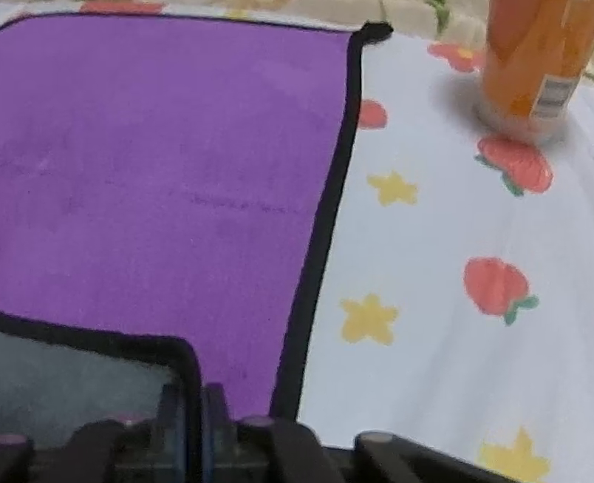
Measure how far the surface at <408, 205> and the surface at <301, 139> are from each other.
Roughly 6.6 cm
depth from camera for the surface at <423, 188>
Roughly 26.9 cm
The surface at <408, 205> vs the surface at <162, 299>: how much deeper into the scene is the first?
Roughly 5.2 cm
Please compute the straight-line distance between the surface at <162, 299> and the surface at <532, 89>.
Roughly 22.7 cm
